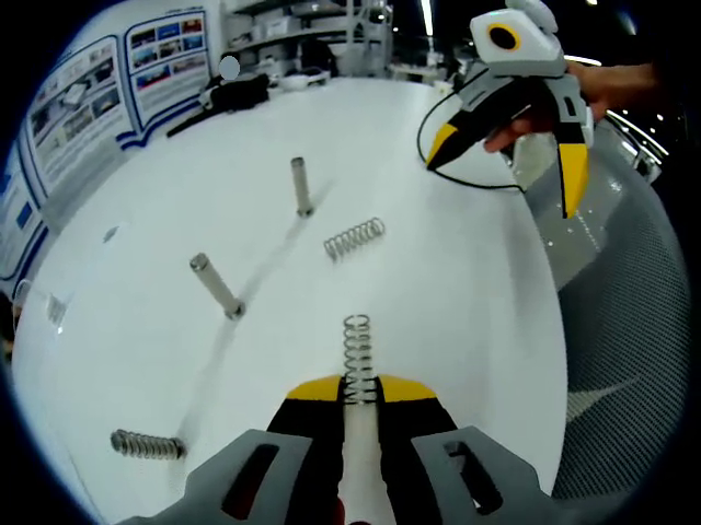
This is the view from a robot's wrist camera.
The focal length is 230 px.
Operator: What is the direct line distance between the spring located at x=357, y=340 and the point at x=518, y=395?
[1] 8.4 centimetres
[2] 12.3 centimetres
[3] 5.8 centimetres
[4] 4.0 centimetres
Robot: 2
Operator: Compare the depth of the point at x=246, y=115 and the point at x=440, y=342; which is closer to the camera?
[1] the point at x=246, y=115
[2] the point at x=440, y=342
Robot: 2
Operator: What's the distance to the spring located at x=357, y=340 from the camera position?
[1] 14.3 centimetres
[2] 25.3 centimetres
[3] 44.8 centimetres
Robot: 1
